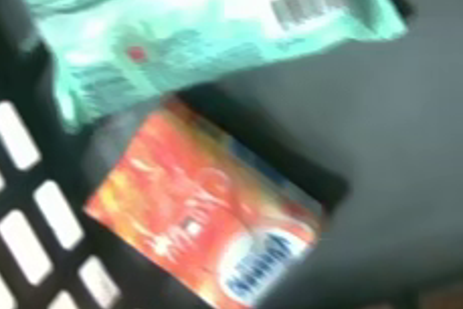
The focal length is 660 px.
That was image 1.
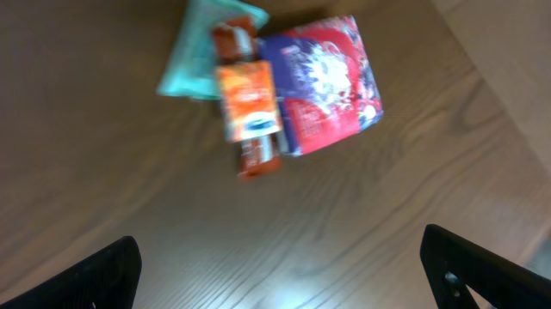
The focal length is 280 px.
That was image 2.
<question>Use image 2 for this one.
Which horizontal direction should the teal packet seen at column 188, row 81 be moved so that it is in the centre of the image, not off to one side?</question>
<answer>Right</answer>
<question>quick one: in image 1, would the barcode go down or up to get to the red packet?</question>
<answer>Down</answer>
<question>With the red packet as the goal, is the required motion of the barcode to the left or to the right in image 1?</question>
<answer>Left</answer>
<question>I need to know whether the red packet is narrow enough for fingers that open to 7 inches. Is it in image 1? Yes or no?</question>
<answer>Yes</answer>
